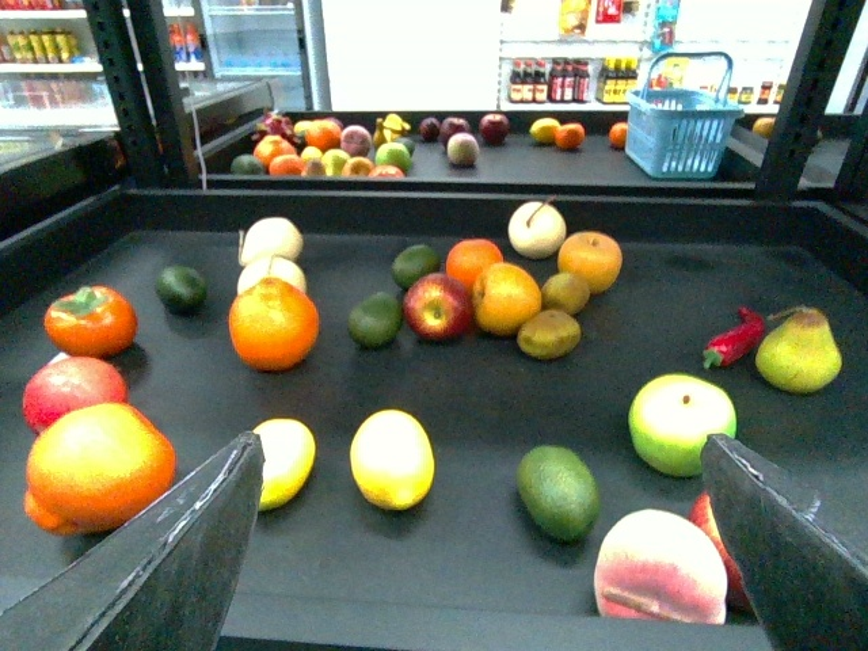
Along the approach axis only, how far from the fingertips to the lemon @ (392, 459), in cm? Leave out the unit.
24.3
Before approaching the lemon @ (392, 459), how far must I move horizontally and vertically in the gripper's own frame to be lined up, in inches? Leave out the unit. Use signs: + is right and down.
[-1.6, 9.1]
